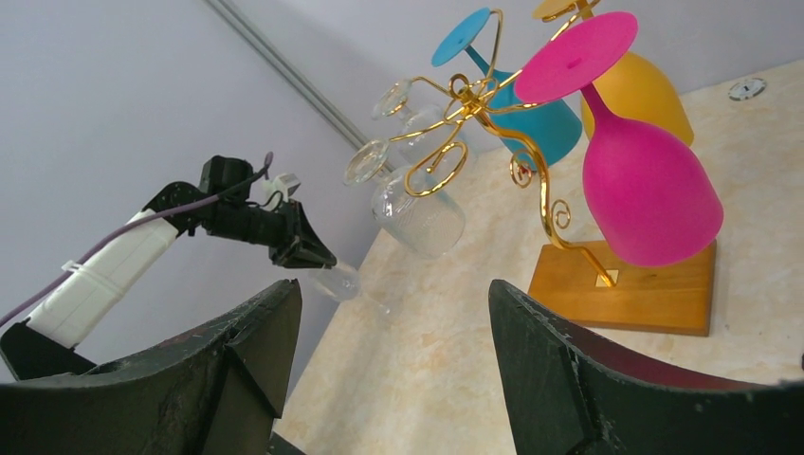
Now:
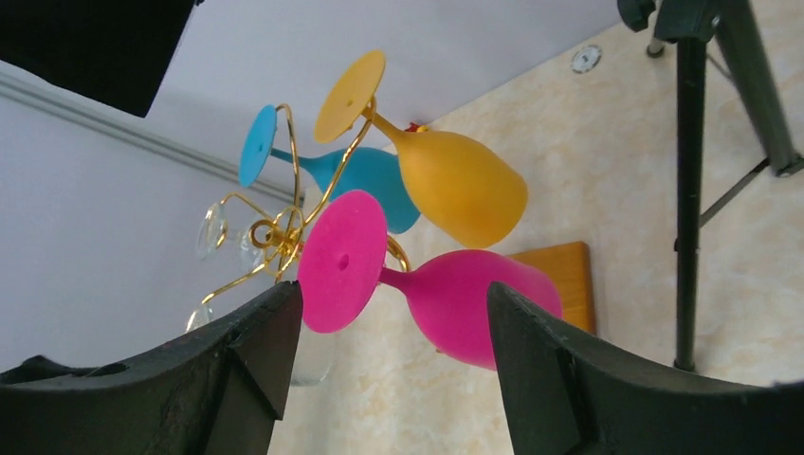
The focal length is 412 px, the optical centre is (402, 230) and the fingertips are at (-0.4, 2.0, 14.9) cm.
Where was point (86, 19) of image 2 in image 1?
out of view
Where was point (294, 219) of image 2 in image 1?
[486, 87]
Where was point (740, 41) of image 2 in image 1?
out of view
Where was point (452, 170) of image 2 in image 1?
[639, 86]
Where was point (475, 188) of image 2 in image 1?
[657, 98]
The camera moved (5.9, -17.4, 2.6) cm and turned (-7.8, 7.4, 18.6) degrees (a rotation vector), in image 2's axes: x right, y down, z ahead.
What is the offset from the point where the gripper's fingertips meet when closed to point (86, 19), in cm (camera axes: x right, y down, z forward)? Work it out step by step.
Match in image 1: out of view, so can't triangulate
Depth ≈ 14.6 cm
Right of the camera ≈ -11.4 cm
Down from the camera ≈ -7.6 cm
From the fingertips = (right, down, depth) − fingertips = (-11.4, -7.6, 14.6) − (-0.4, 2.0, 14.9) = (-11.0, -9.6, -0.3) cm
Between the fingers? no
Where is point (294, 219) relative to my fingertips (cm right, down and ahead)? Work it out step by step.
Match in image 1: (486, 87)
Lens distortion: small
Corrected for the turn = (486, 87) rotated by (7.8, -7.4, -18.6) degrees = (375, 11)
Parallax in y = 11 − 219 = -208 px
Pixels from centre = 11 − 230 = -219 px
Depth = (focal length × move down − pixels from centre × move ahead) ÷ parallax = (412 × (-17.4) − (-219) × 2.6) ÷ (-208) = (-7168.8 − (-569.4)) ÷ (-208) = -6599.4 ÷ (-208) = 31.7 cm
Right of the camera = (x − centre x) × depth ÷ focal length = (294 − 402) × 31.7 ÷ 412 = -8.3 cm
Down from the camera = (y − centre y) × depth ÷ focal length = (219 − 230) × 31.7 ÷ 412 = -0.8 cm
From the fingertips = (right, down, depth) − fingertips = (-8.3, -0.8, 31.7) − (-0.4, 2.0, 14.9) = (-7.9, -2.8, 16.8) cm
Between the fingers? no
